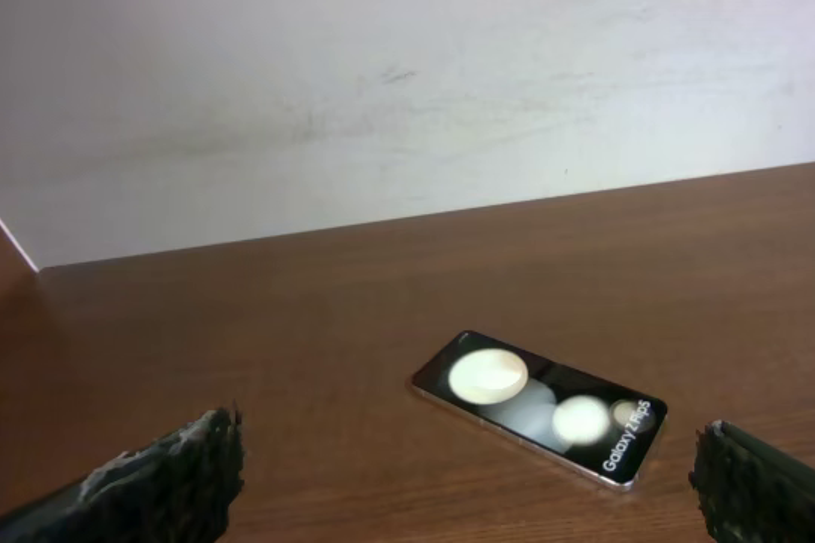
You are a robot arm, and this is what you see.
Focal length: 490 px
### Can you estimate how long the phone is? I need it in cm. A rough figure will do.
Around 16 cm.

### Let me know the depth of the phone. I need it in cm. A rough figure will do.
Around 31 cm.

